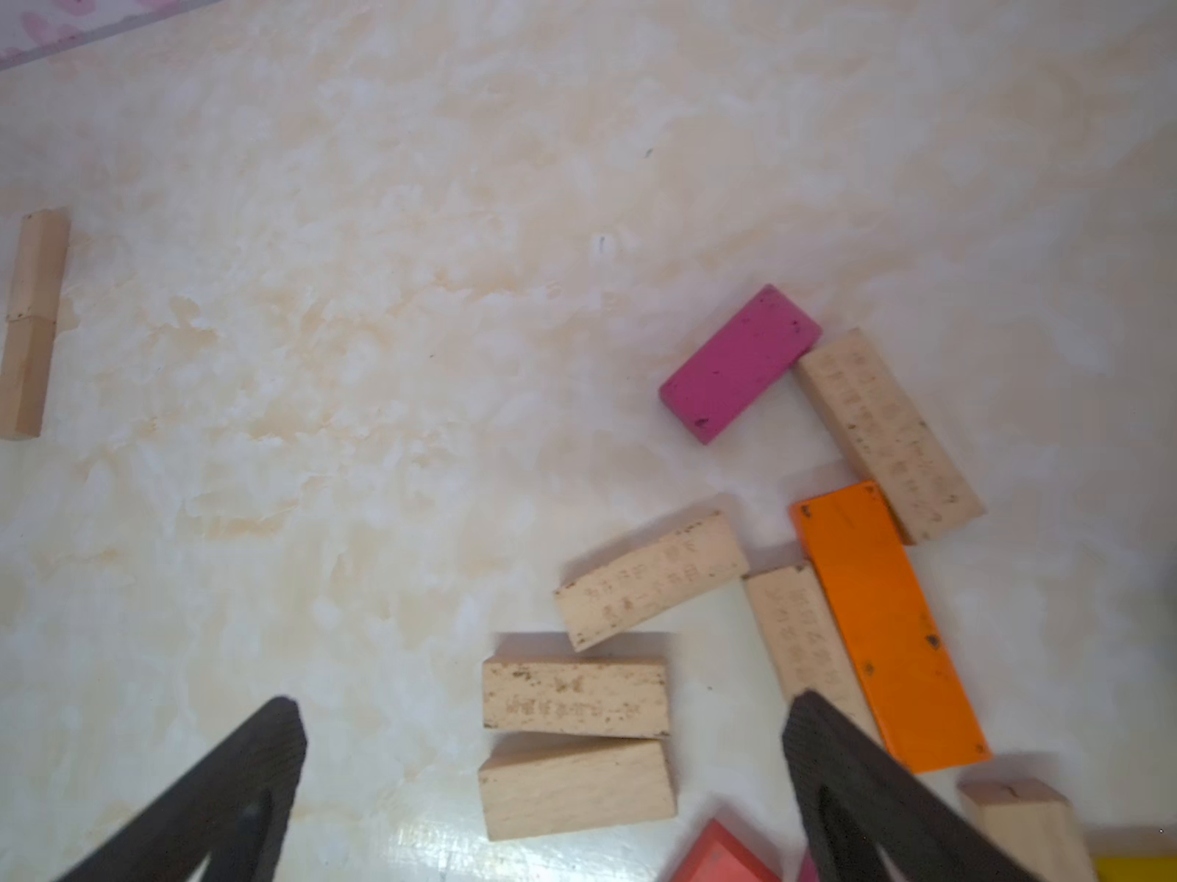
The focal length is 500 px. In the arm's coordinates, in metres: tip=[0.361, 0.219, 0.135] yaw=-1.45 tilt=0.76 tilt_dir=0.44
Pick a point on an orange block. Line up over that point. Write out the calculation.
Orange block: pixel (931, 730)
Where the gripper would land: (619, 644)
Gap right in the picture ≈ 0.103 m
Gap up in the picture ≈ -0.020 m
Picture right, in the arm's axes = (cos(yaw), sin(yaw)) = (cos(-1.45), sin(-1.45)) = (0.121, -0.993)
Picture up, in the arm's axes = (-sin(yaw), cos(yaw)) = (0.993, 0.121)
Move = gap right × picture right + gap up × picture up = 0.103 × (0.121, -0.993) + (-0.020) × (0.993, 0.121) = (-0.007, -0.105) m
Goal = tip + move = (0.361, 0.219) + (-0.007, -0.105) = (0.354, 0.114) m
Distance to move = √((-0.007)² + (-0.105)²) = 0.105 m
Lined up to begin with (within 0.02 m)? 0.105 ≥ 0.02, so no
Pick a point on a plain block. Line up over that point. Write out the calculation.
Plain block: pixel (573, 696)
Where the gripper would land: (619, 644)
Gap right in the picture ≈ -0.017 m
Gap up in the picture ≈ -0.017 m
Picture right, in the arm's axes = (cos(yaw), sin(yaw)) = (cos(-1.45), sin(-1.45)) = (0.121, -0.993)
Picture up, in the arm's axes = (-sin(yaw), cos(yaw)) = (0.993, 0.121)
Move = gap right × picture right + gap up × picture up = -0.017 × (0.121, -0.993) + (-0.017) × (0.993, 0.121) = (-0.019, 0.015) m
Goal = tip + move = (0.361, 0.219) + (-0.019, 0.015) = (0.342, 0.234) m
Distance to move = √((-0.019)² + 0.015²) = 0.024 m
Lined up to begin with (within 0.02 m)? 0.024 ≥ 0.02, so no
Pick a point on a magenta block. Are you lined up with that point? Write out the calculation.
Magenta block: pixel (769, 335)
Where the gripper would land: (619, 644)
Gap right in the picture ≈ 0.066 m
Gap up in the picture ≈ 0.115 m
Picture right, in the arm's axes = (cos(yaw), sin(yaw)) = (cos(-1.45), sin(-1.45)) = (0.121, -0.993)
Picture up, in the arm's axes = (-sin(yaw), cos(yaw)) = (0.993, 0.121)
Move = gap right × picture right + gap up × picture up = 0.066 × (0.121, -0.993) + 0.115 × (0.993, 0.121) = (0.122, -0.052) m
Goal = tip + move = (0.361, 0.219) + (0.122, -0.052) = (0.483, 0.167) m
Distance to move = √(0.122² + (-0.052)²) = 0.133 m
Lined up (within 0.02 m)? 0.133 ≥ 0.02, so no
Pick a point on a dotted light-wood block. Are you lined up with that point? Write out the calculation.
Dotted light-wood block: pixel (891, 448)
Where the gripper would land: (619, 644)
Gap right in the picture ≈ 0.104 m
Gap up in the picture ≈ 0.069 m
Picture right, in the arm's axes = (cos(yaw), sin(yaw)) = (cos(-1.45), sin(-1.45)) = (0.121, -0.993)
Picture up, in the arm's axes = (-sin(yaw), cos(yaw)) = (0.993, 0.121)
Move = gap right × picture right + gap up × picture up = 0.104 × (0.121, -0.993) + 0.069 × (0.993, 0.121) = (0.081, -0.095) m
Goal = tip + move = (0.361, 0.219) + (0.081, -0.095) = (0.442, 0.124) m
Distance to move = √(0.081² + (-0.095)²) = 0.125 m
Lined up (within 0.02 m)? 0.125 ≥ 0.02, so no
